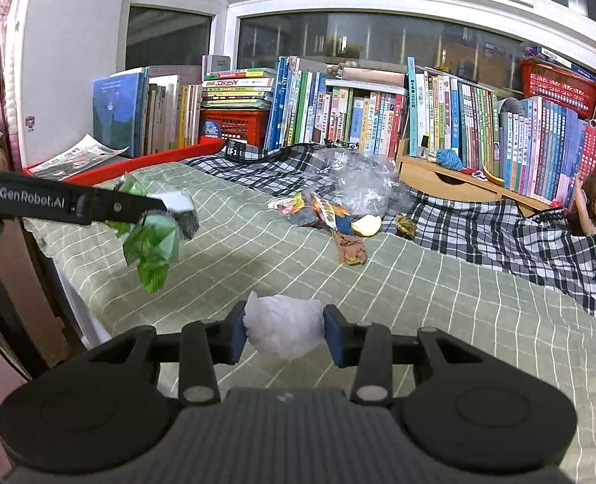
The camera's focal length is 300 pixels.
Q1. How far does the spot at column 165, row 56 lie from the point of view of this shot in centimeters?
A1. About 78.3 centimetres

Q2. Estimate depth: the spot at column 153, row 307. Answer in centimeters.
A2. About 26.0 centimetres

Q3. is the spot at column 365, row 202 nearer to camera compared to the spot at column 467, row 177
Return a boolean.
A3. True

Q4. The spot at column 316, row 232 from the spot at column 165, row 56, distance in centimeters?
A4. About 85.9 centimetres

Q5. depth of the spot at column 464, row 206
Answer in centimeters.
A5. About 55.4 centimetres

